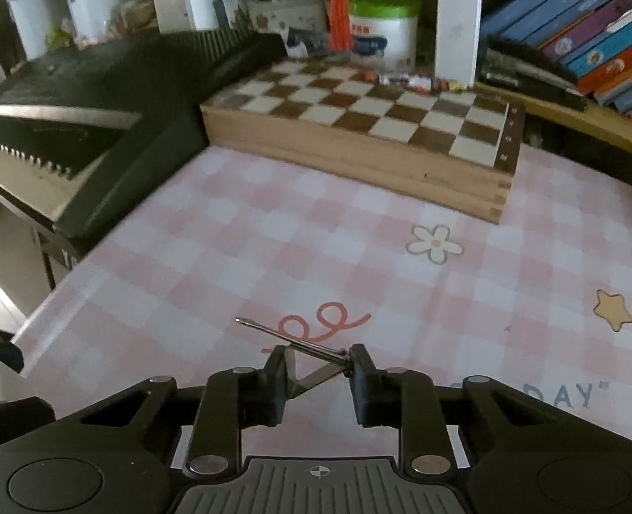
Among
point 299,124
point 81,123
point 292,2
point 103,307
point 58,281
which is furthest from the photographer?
point 58,281

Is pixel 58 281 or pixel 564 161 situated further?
pixel 58 281

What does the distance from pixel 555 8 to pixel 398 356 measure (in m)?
0.406

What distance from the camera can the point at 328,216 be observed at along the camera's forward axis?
0.284 meters

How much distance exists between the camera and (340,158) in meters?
0.301

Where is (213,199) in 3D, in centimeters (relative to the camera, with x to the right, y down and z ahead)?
(-8.7, -4.8, 31.0)

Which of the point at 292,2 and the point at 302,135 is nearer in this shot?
the point at 302,135

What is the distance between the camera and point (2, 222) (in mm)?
1564

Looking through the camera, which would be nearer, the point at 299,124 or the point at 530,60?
the point at 299,124

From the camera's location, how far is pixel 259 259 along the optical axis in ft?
0.858

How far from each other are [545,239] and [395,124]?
14.8 centimetres

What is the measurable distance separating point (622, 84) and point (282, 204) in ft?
1.339

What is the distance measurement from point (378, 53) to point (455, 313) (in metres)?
0.351

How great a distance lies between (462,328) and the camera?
21.1cm

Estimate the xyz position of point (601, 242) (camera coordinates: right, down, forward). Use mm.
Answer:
(234, -13, 247)

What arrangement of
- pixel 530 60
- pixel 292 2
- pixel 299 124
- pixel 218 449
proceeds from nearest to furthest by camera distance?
pixel 218 449 → pixel 299 124 → pixel 530 60 → pixel 292 2

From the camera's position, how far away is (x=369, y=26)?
0.402 metres

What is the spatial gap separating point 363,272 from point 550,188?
0.662 feet

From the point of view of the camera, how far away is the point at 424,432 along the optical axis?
0.066 m

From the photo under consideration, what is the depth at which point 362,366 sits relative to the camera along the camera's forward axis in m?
0.110

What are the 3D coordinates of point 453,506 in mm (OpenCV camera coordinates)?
(19, 35, 42)

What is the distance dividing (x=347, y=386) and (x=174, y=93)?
14.05 inches

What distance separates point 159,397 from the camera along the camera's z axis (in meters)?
0.080
